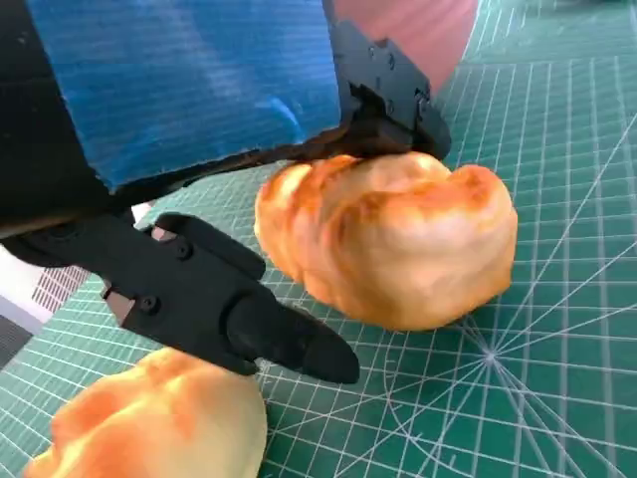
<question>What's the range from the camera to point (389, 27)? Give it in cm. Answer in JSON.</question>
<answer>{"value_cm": 18}</answer>
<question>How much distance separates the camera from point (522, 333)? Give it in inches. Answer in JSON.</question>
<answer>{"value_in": 5}</answer>
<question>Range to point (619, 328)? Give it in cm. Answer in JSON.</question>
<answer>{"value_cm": 10}</answer>
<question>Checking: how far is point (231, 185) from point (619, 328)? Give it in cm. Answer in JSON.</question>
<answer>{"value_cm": 28}</answer>
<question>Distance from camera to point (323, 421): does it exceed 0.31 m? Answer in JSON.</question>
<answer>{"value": false}</answer>
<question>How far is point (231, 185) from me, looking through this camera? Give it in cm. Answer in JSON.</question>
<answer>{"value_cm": 33}</answer>
